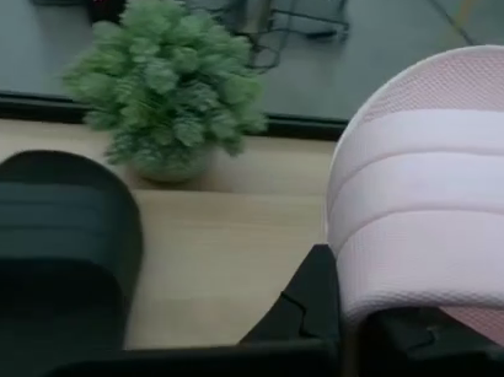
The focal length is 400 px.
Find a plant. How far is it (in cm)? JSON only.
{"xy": [167, 80], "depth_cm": 26.6}
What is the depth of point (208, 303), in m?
0.245
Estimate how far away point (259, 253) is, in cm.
27.9
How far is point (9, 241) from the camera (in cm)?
18.0
